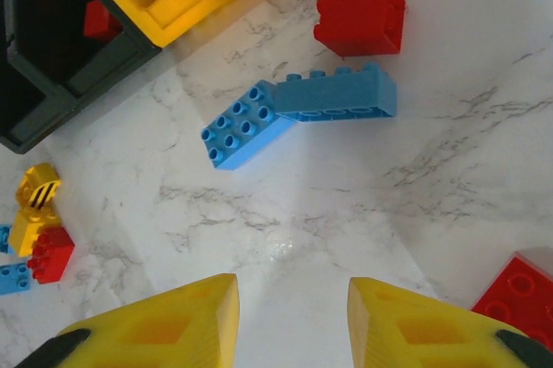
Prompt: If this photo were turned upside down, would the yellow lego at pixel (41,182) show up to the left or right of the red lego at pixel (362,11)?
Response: right

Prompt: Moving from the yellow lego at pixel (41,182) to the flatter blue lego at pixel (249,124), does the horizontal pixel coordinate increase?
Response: yes

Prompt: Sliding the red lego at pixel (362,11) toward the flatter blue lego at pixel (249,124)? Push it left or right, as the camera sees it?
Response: left

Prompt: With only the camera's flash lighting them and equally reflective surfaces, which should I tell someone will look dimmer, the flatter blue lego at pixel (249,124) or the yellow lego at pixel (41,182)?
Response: the yellow lego

